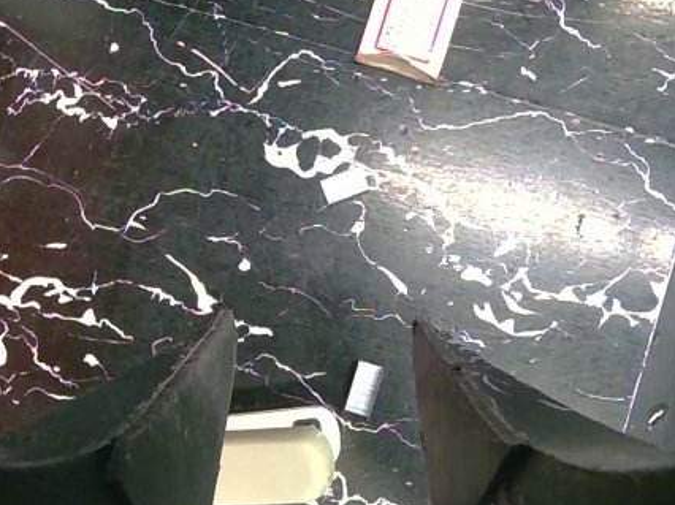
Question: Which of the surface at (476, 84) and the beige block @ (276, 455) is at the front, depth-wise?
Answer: It looks like the beige block @ (276, 455) is nearer.

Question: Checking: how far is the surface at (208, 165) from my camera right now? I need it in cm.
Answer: About 30.1 centimetres from the camera.

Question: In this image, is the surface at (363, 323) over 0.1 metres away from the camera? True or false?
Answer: true

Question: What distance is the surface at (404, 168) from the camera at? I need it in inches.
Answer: About 11.7 inches.

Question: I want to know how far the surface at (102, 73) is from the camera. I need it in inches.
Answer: About 11.9 inches.

